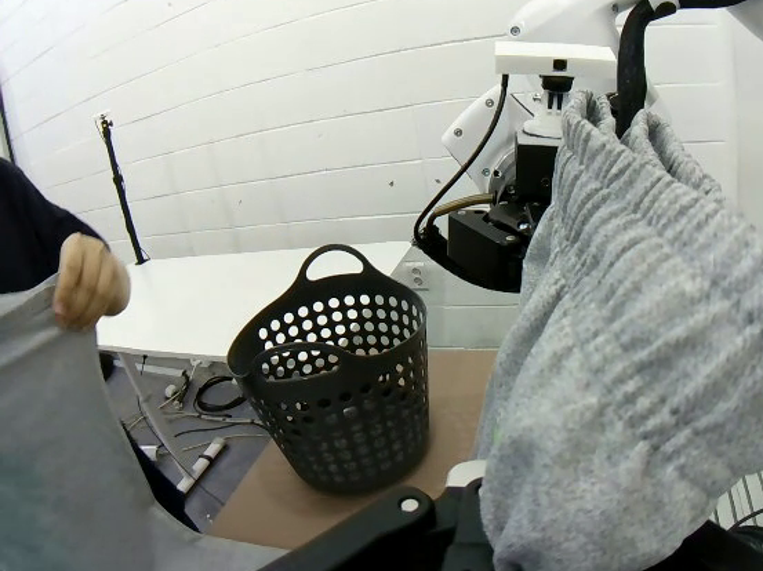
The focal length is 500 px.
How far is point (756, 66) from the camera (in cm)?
127.1
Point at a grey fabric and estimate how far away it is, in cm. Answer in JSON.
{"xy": [87, 531], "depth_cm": 36.9}
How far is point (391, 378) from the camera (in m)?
0.510
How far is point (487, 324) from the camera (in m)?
1.880
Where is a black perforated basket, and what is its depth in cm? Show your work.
Pixel: (313, 348)
Opposite edges: (271, 304), (425, 446)
Span in pixels = √((425 - 271)² + (446 - 304)²) = 209 px
Real span ≈ 27.7 cm
Depth = focal length · real span / span in pixels = 500 · 27.7 / 209 = 66.3 cm
